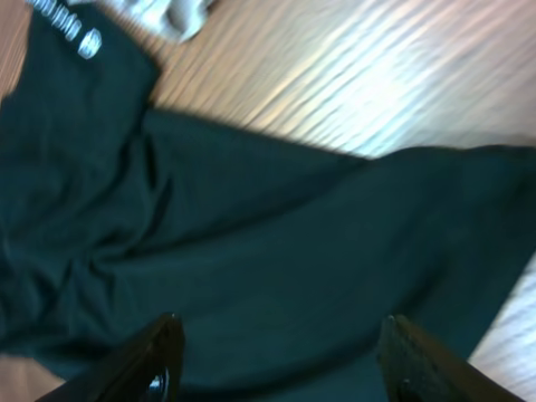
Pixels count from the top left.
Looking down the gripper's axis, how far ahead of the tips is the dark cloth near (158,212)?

Estimated 232 millimeters.

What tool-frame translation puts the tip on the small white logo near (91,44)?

173 millimeters left, 64 millimeters up and 281 millimeters forward, gripper frame.

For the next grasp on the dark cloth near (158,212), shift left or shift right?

Hmm, left.

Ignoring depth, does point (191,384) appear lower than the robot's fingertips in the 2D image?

Yes.

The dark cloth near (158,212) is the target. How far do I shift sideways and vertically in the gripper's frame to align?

Aligning the claw with the dark cloth near (158,212) in the gripper frame takes 117 millimeters left and 81 millimeters down.

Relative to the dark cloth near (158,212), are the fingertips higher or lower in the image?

The fingertips are lower in the image.

